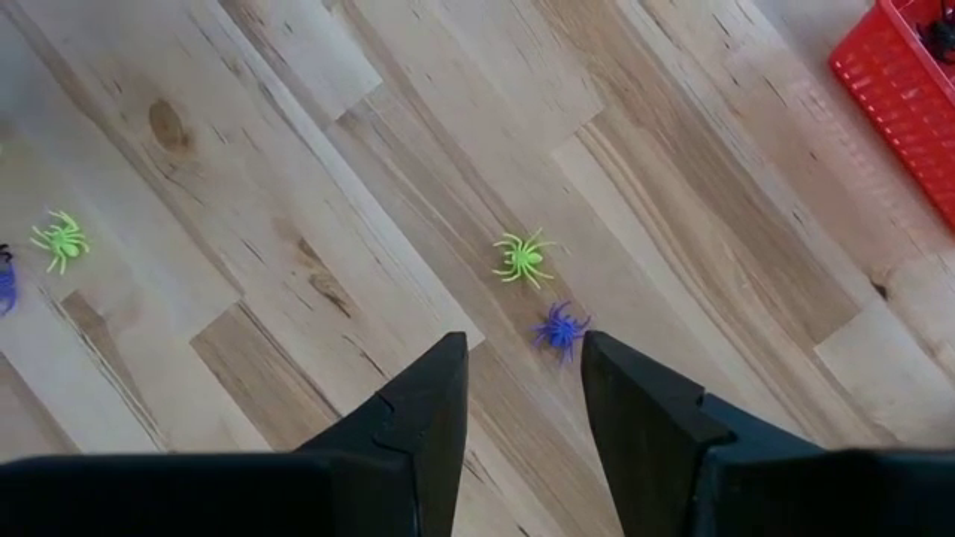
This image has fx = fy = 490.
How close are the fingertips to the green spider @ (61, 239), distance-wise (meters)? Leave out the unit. 0.30
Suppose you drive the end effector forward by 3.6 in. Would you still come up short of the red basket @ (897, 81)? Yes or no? yes
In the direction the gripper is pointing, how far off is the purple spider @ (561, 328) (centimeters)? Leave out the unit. 14
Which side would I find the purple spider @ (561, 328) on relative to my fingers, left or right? right
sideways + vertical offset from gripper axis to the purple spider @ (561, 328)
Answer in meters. right: 0.03, down: 0.07
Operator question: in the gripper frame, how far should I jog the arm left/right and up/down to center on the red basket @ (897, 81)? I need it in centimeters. right: 18, up: 6
